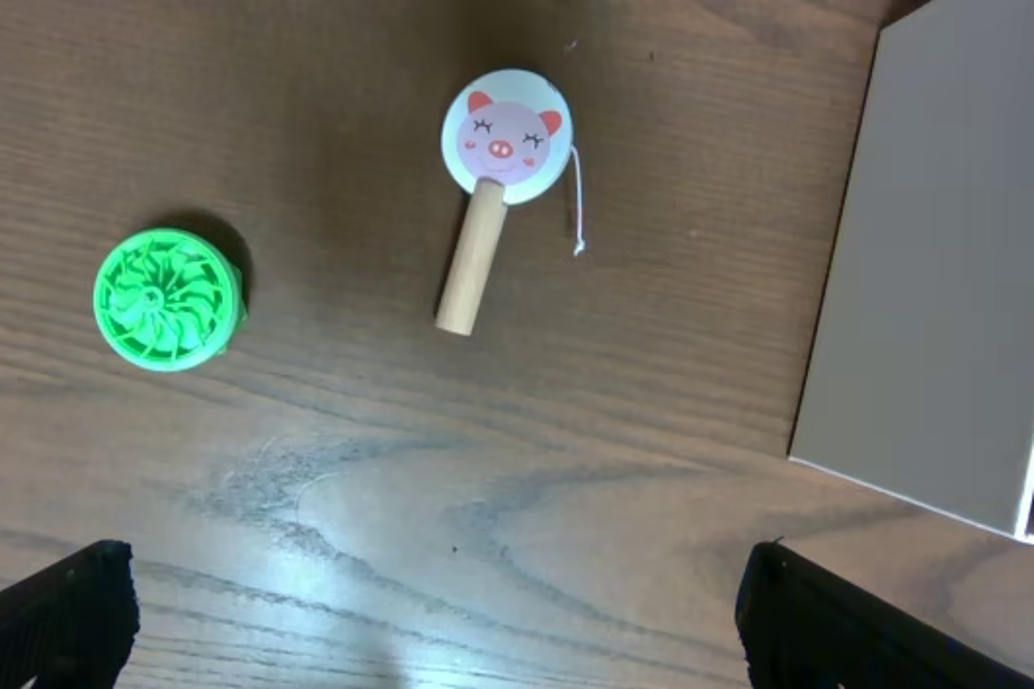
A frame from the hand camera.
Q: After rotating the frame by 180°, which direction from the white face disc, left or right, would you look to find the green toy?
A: Right
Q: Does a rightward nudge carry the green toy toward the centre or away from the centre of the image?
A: Toward the centre
